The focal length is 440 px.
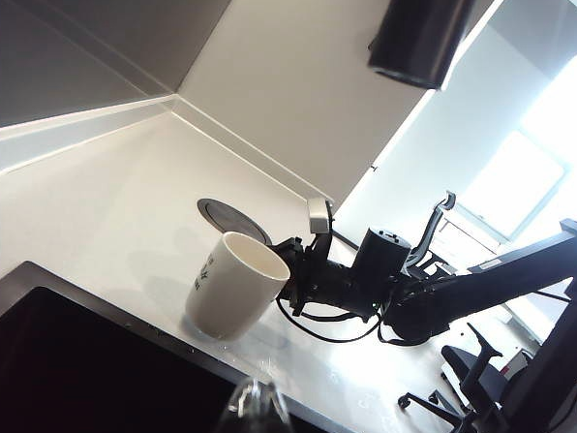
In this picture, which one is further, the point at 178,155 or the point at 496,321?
the point at 496,321

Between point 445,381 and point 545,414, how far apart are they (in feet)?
8.81

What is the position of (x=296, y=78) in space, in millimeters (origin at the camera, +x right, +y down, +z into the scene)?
(25, -403, 1297)

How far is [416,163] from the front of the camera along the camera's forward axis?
3674 mm

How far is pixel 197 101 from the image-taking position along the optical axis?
4.328 ft

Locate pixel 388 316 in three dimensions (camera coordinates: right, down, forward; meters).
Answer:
(0.129, 0.128, 0.560)

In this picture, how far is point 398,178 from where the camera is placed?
3.71 meters

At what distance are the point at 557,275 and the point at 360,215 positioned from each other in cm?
332.5

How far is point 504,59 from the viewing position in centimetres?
343.0

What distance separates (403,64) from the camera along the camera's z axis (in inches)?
5.07

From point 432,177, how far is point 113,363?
3613 millimetres

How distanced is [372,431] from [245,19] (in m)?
1.10

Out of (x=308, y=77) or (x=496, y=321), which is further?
(x=496, y=321)

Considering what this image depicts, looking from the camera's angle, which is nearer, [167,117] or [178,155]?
[178,155]

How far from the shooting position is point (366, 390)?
613mm

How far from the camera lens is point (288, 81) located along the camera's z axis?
130.0 cm

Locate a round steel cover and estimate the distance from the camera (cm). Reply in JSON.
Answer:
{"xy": [231, 219], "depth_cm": 87.0}

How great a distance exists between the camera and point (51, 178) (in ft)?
1.98
